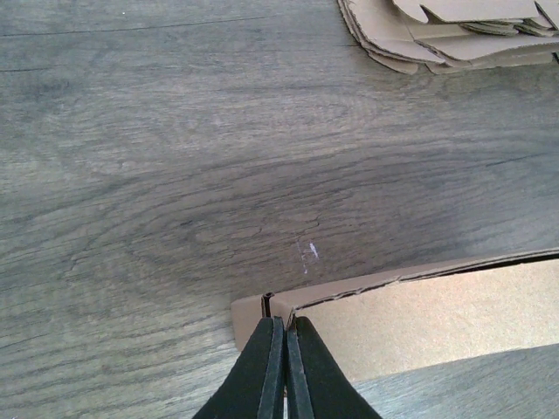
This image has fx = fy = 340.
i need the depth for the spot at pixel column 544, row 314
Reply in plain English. Around 4.9 inches.
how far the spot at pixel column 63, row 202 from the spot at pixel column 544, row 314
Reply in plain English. The distance is about 10.6 inches.
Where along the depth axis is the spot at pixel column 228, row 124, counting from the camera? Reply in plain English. Close to 10.7 inches.
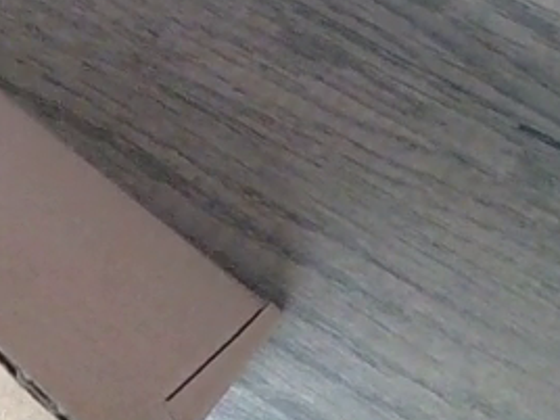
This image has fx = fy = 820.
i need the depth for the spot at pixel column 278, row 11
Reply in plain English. Around 9.8 inches.
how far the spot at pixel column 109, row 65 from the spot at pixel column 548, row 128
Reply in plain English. The distance is about 5.0 inches.
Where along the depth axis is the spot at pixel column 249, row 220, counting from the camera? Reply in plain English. Close to 9.6 inches.
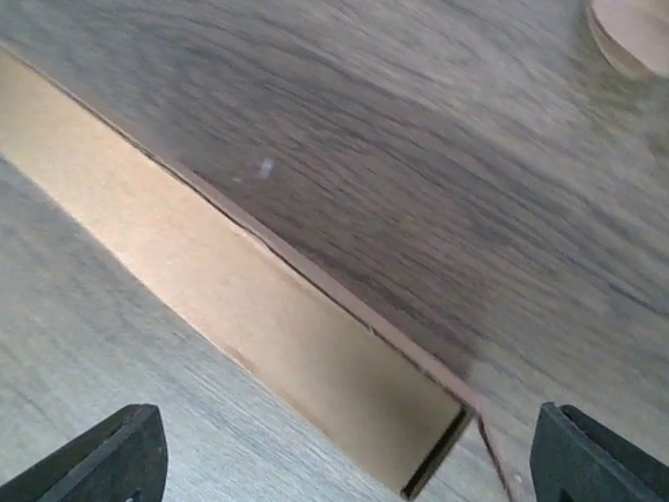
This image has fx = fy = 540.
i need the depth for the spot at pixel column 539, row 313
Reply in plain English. Around 10.3 inches.
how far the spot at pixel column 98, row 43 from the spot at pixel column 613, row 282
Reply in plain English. The distance is about 13.2 inches.
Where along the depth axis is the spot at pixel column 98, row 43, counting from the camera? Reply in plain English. Close to 13.6 inches.
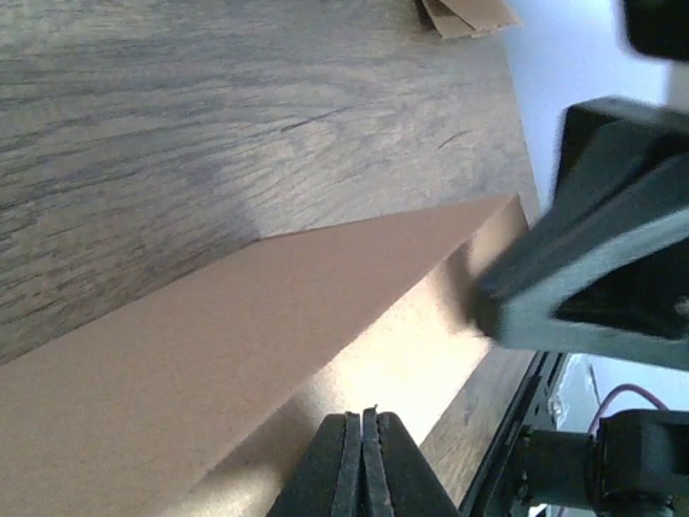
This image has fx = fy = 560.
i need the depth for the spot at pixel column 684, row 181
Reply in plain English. Around 5.6 inches.
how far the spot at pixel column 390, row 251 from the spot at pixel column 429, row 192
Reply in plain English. The distance is about 10.6 inches.
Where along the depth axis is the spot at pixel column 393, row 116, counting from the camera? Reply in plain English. Close to 15.7 inches.
